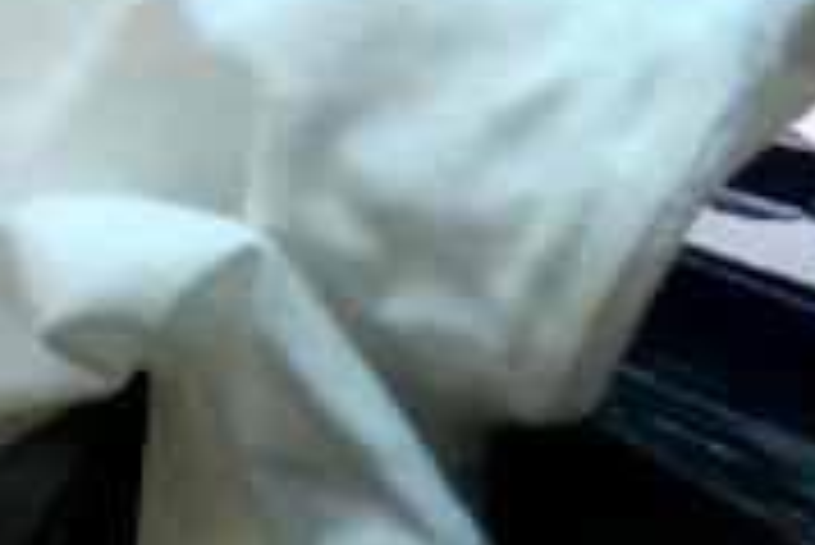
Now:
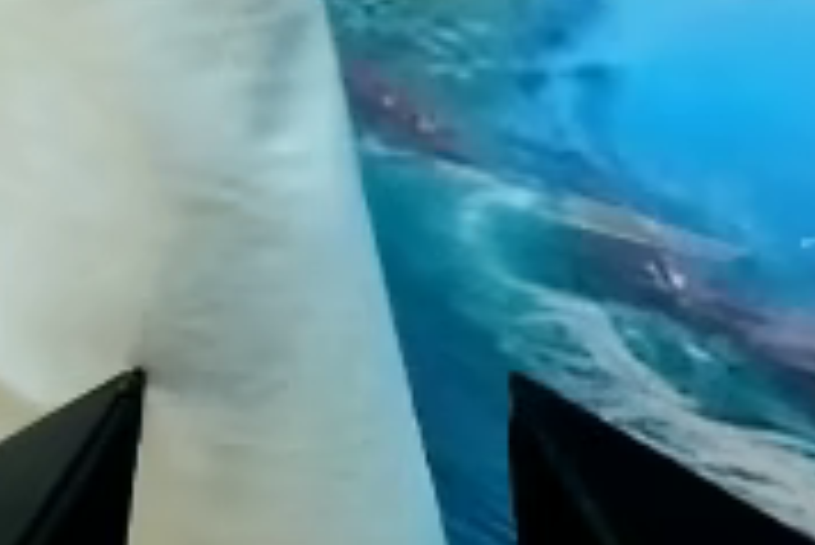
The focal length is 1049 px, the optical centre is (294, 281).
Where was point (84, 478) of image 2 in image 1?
on the gripper
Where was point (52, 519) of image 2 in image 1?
on the gripper
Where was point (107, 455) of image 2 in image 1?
on the gripper
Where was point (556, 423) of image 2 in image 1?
on the gripper
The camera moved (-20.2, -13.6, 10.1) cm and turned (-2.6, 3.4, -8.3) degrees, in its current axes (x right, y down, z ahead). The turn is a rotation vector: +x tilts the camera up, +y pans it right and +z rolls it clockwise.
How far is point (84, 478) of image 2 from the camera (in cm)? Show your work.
Same point in image 1: it moves with the camera, so can't triangulate
Estimated depth ≈ 13.6 cm
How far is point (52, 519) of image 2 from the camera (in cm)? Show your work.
Same point in image 1: it moves with the camera, so can't triangulate
Estimated depth ≈ 12.5 cm
